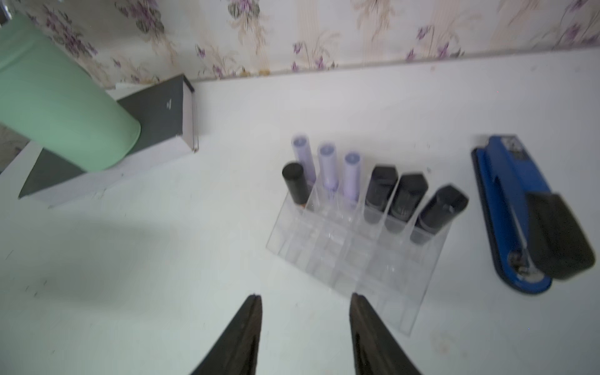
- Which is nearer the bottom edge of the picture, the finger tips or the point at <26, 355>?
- the point at <26, 355>
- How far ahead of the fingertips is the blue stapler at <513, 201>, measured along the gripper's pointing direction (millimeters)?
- 113 mm
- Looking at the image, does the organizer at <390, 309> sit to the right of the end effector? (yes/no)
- yes
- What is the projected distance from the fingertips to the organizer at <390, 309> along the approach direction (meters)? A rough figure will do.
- 0.07 m
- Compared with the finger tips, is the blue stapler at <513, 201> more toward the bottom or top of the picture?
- top
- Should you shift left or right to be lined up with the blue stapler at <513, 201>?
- right
